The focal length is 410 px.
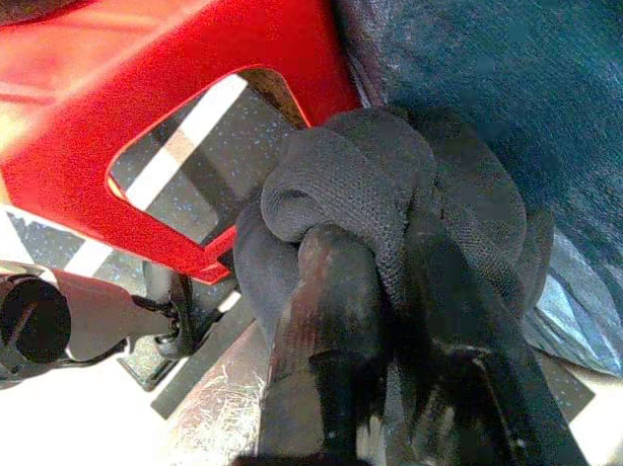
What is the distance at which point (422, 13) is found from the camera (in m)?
0.18

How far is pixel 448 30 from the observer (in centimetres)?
17.7

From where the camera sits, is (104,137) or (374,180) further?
(104,137)

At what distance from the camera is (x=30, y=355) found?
0.35 m

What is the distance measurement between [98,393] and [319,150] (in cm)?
79.5

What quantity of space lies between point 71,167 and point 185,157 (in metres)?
0.44

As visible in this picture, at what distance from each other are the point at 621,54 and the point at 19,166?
30.5 cm

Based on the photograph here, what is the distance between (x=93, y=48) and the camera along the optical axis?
0.805 feet

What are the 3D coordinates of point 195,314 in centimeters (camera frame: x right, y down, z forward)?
(-19.3, 13.5, 67.6)

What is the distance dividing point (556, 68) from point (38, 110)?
270 mm

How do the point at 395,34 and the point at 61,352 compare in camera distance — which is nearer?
the point at 395,34

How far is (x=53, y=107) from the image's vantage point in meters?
0.24

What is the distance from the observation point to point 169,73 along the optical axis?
262mm

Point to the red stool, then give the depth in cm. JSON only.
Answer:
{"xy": [142, 83], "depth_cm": 25.7}

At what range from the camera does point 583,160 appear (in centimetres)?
16.8

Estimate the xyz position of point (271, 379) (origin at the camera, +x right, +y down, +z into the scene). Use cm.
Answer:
(-0.6, 2.1, 5.9)

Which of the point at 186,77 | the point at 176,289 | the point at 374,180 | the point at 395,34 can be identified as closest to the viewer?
the point at 374,180

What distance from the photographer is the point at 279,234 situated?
0.346 ft
